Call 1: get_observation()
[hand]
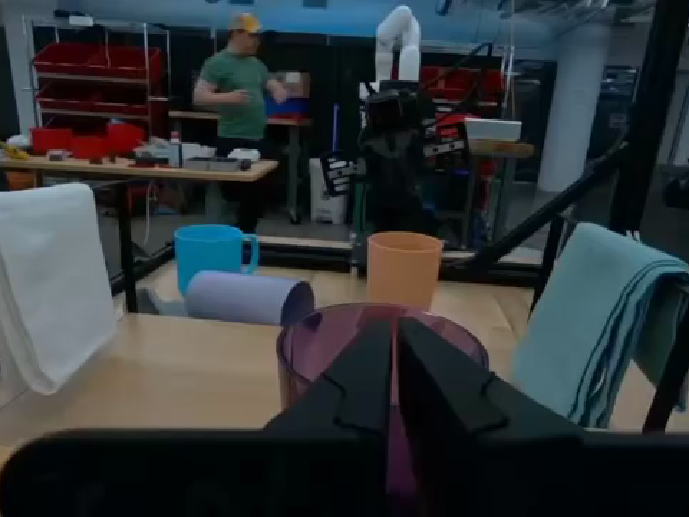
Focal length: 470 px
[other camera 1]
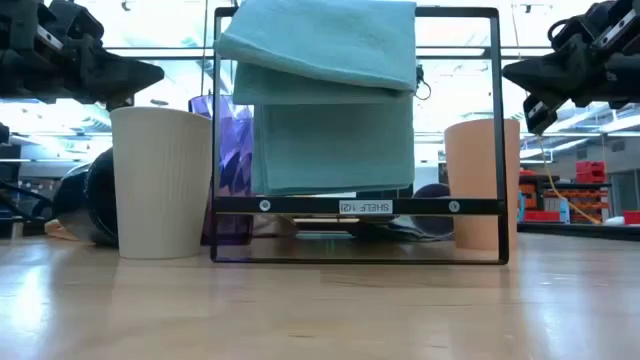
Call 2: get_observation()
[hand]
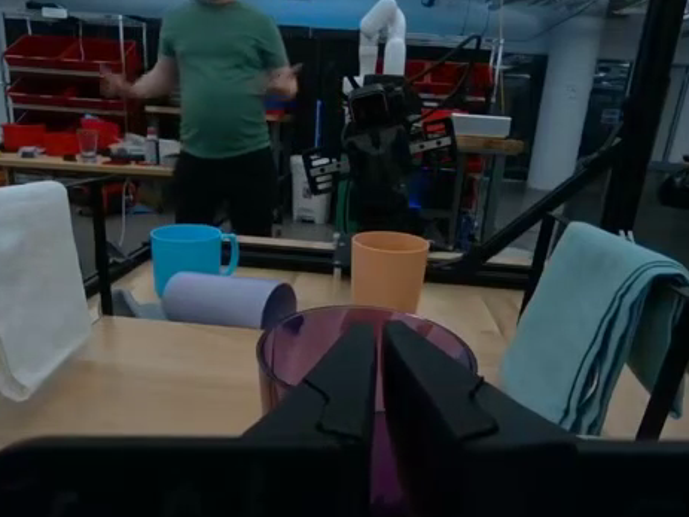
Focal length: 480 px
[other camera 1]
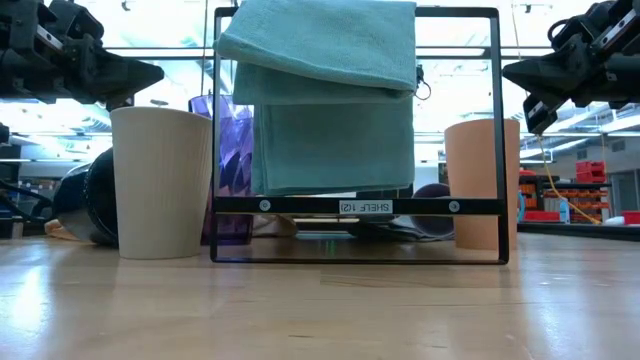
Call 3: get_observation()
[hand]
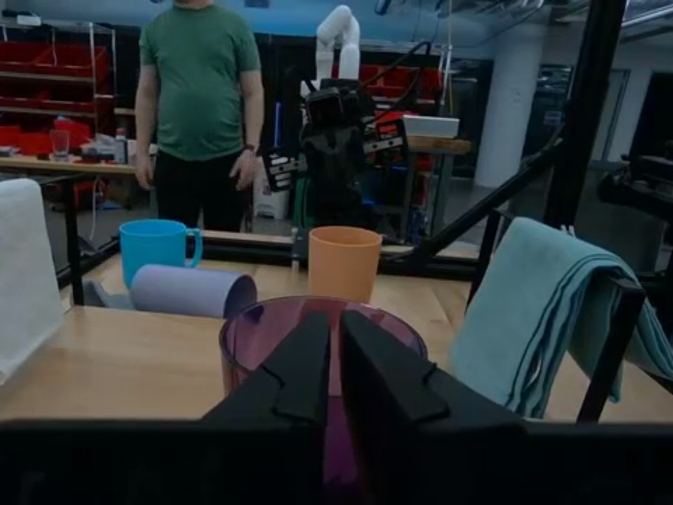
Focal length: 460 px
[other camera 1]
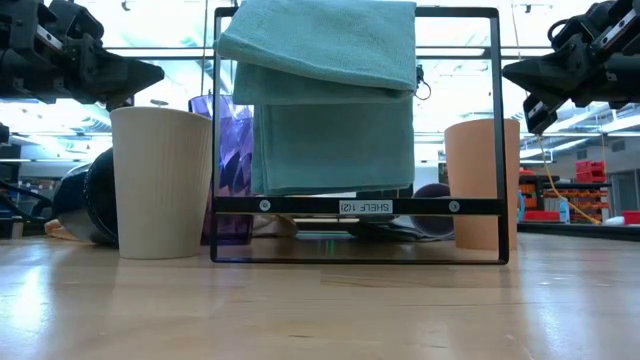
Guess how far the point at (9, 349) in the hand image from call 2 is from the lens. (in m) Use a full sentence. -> Along the camera's viewing axis, the point at (9, 349) in the hand image from call 2 is 0.30 m out.
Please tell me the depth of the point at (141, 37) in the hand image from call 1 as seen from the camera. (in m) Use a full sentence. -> The point at (141, 37) in the hand image from call 1 lies at roughly 5.00 m from the camera.
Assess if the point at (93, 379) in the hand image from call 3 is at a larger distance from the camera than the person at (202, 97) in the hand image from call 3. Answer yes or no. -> No
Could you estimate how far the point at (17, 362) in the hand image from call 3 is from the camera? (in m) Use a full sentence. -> The camera sees the point at (17, 362) in the hand image from call 3 at a depth of 0.30 m.
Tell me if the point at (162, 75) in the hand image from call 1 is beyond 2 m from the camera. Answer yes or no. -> Yes
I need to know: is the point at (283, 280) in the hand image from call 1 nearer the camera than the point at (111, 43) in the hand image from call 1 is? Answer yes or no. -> Yes
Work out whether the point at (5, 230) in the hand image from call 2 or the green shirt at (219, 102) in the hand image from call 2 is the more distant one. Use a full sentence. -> Of the point at (5, 230) in the hand image from call 2 and the green shirt at (219, 102) in the hand image from call 2, the one farther from the camera is the green shirt at (219, 102) in the hand image from call 2.
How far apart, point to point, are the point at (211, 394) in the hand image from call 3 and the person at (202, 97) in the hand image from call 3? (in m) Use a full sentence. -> Measured in 3D, the distance from the point at (211, 394) in the hand image from call 3 to the person at (202, 97) in the hand image from call 3 is 1.32 m.
